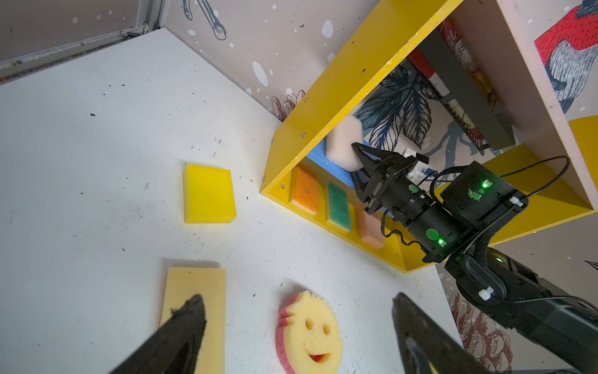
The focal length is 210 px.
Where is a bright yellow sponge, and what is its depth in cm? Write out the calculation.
Pixel: (208, 194)
Opposite edges: (208, 167), (210, 222)
Apparent size = sqrt((210 - 208)^2 + (222 - 167)^2) = 55 px
Actual size ≈ 8.7 cm
Depth = focal length * actual size / apparent size = 210 * 8.7 / 55 = 33.2 cm
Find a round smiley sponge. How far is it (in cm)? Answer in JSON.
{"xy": [308, 333], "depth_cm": 30.1}
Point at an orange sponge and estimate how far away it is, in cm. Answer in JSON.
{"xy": [304, 181], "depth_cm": 48.8}
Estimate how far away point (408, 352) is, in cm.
8.2
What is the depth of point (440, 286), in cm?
74.1
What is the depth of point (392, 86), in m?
0.584
